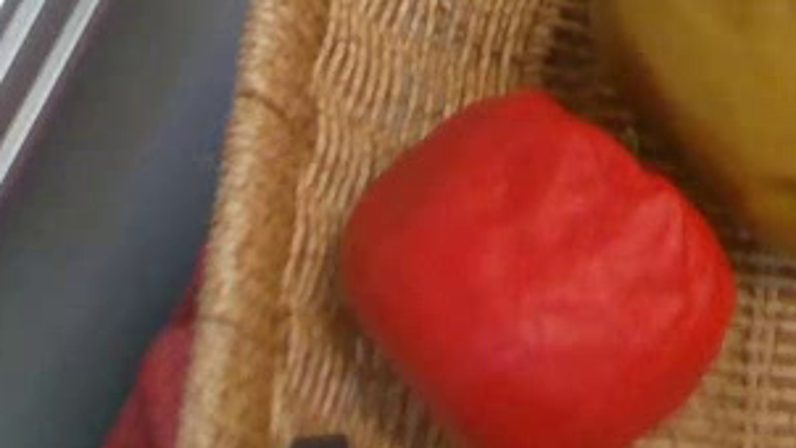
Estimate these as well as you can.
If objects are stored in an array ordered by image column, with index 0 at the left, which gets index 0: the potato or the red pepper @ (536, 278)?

The red pepper

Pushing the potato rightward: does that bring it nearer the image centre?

No

